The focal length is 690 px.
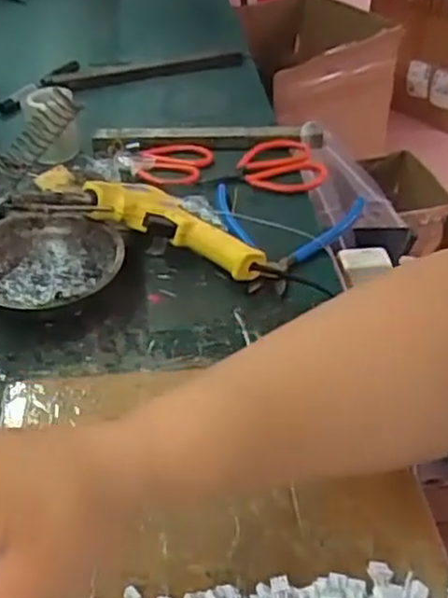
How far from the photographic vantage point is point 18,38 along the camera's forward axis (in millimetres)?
1126

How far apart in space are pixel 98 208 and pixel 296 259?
6.48 inches

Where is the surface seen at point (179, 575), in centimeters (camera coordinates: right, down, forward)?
(-2.6, 15.4, 38.4)

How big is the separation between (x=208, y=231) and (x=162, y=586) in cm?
28.6

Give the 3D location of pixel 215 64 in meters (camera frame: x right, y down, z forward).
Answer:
(-0.015, -0.286, 0.864)

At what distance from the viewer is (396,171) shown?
4.768 ft

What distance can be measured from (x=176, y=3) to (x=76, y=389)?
36.05 inches

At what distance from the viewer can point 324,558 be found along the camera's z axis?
395 mm

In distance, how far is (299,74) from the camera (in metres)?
1.642

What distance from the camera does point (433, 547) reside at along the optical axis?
0.403m

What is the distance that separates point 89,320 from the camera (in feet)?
1.748

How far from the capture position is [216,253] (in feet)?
1.845

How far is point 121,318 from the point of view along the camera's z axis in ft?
1.764

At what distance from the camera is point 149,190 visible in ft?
1.967

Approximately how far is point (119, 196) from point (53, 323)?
0.118 metres

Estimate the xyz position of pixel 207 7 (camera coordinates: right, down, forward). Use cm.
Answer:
(-3.3, -50.1, 121.7)
